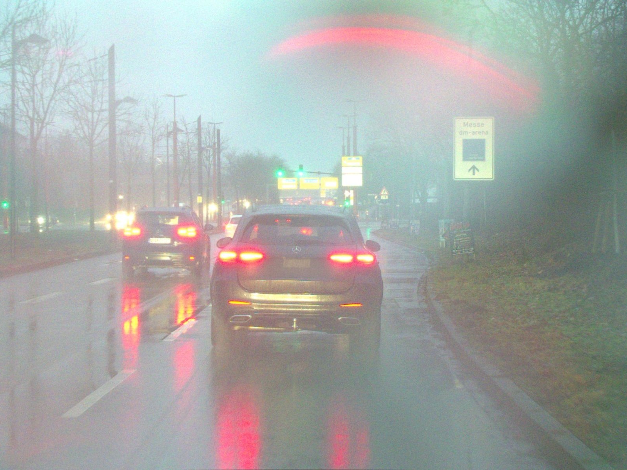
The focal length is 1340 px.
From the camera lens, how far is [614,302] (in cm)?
1848

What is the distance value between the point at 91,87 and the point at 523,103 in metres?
13.7

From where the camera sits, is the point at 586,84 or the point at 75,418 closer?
the point at 75,418

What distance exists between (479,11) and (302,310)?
2362cm

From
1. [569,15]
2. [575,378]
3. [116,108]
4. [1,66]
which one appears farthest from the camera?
[116,108]

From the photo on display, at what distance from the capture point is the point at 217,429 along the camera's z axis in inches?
532

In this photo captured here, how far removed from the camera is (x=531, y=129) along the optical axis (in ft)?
118

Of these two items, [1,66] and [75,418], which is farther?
[1,66]

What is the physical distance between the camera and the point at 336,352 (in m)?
13.6

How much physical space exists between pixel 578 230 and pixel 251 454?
23816mm

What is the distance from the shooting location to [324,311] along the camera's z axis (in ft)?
44.8

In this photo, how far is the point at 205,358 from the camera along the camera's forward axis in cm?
1357

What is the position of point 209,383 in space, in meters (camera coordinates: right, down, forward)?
(-1.04, 1.49, 13.54)

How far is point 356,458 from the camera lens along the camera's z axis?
534 inches

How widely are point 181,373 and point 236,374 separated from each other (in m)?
0.56

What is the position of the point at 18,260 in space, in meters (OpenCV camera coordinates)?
(-7.61, 0.66, 34.50)

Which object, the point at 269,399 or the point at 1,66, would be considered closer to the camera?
the point at 269,399

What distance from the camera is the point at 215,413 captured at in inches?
532

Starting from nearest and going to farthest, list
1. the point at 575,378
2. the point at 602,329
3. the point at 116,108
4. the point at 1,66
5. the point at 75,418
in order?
the point at 75,418 → the point at 575,378 → the point at 602,329 → the point at 1,66 → the point at 116,108

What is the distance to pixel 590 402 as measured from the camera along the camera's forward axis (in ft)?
33.4

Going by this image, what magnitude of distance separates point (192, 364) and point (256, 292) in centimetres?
98

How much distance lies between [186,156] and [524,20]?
23.7 metres

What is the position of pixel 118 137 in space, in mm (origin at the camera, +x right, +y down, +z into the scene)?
(-7530, -3733, 51599)
